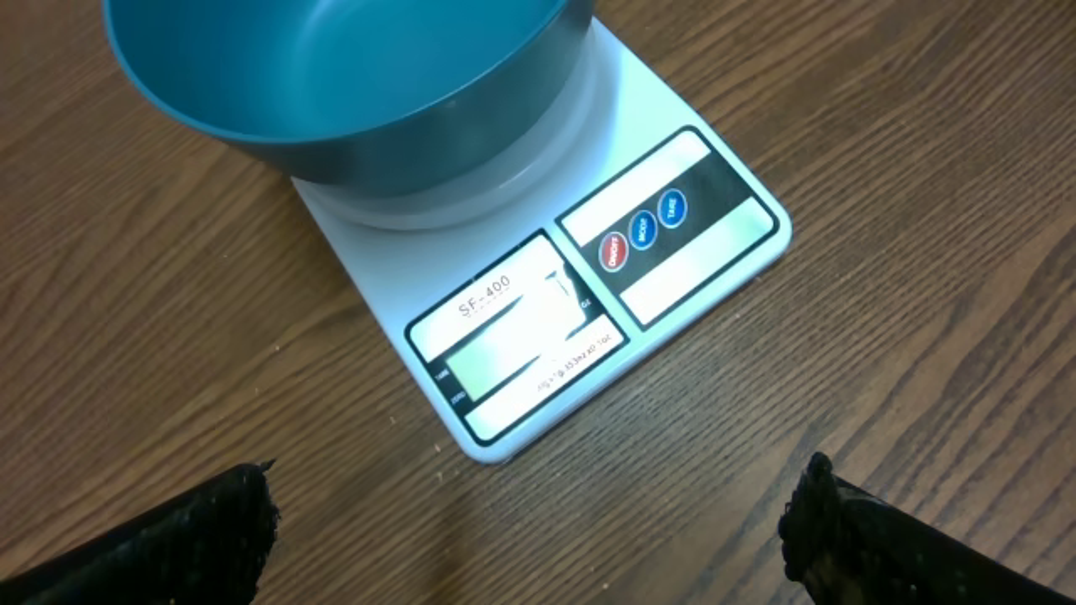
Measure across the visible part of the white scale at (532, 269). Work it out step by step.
Real span ≈ 15.0 cm
Edge pixels: (385, 330), (698, 118)
Span in pixels = √((698 − 385)² + (330 − 118)²) = 378 px
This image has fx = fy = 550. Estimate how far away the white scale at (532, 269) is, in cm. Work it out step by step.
Depth = focal length × real span / span in pixels = 550 × 15.0 / 378 = 21.8 cm
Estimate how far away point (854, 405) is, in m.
0.20
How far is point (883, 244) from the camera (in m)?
0.21
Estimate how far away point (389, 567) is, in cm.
20.4
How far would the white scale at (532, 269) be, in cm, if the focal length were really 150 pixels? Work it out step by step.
Depth = focal length × real span / span in pixels = 150 × 15.0 / 378 = 6.0 cm
